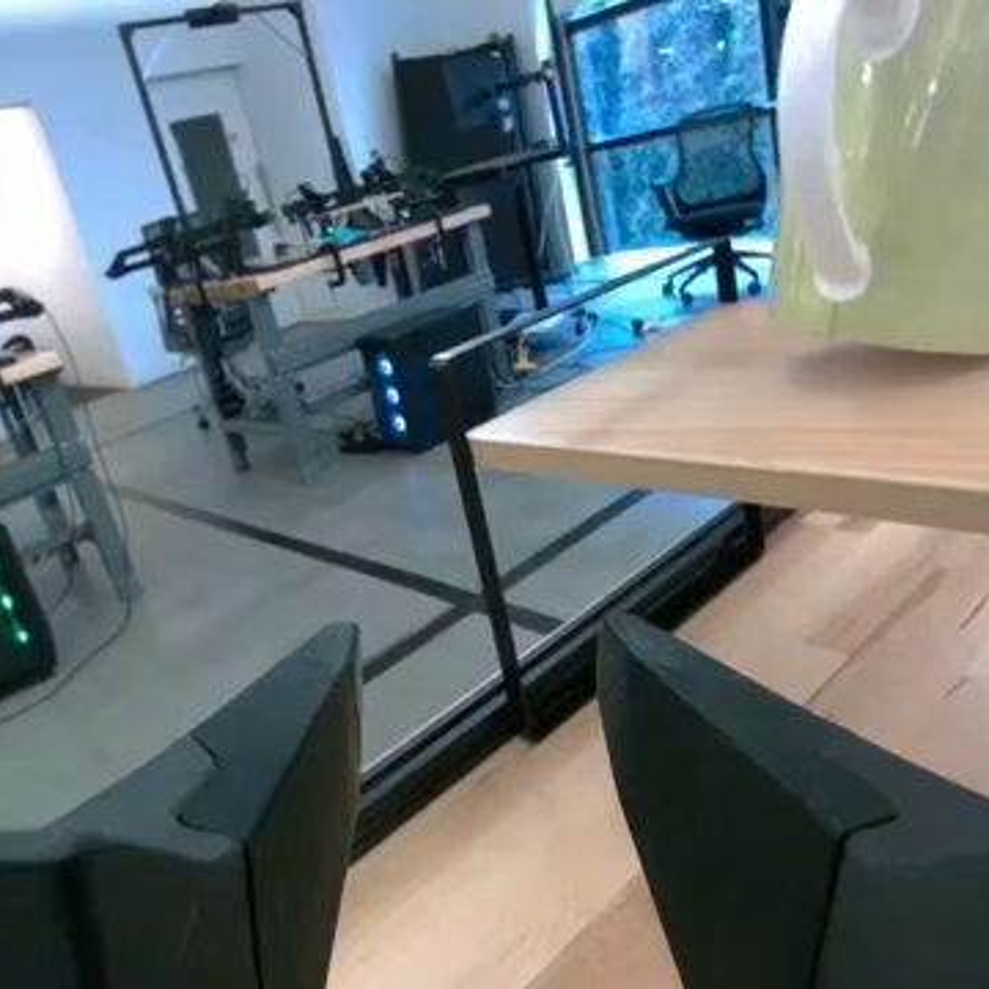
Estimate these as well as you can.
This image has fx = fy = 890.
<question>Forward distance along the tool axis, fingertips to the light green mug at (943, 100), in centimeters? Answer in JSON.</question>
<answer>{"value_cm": 18.4}</answer>
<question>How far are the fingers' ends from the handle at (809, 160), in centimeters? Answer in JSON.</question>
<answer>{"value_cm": 23.9}</answer>
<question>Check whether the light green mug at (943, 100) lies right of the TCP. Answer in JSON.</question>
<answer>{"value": true}</answer>
